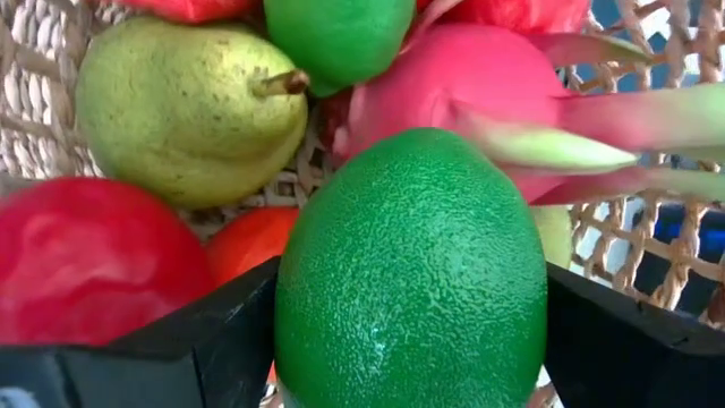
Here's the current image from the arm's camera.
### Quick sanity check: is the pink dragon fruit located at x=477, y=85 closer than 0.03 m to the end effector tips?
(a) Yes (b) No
(b)

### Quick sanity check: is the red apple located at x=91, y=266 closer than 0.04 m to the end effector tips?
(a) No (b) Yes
(a)

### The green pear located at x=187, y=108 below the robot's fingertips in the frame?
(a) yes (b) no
(b)

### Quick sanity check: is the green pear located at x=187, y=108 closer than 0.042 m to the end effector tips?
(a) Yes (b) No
(b)

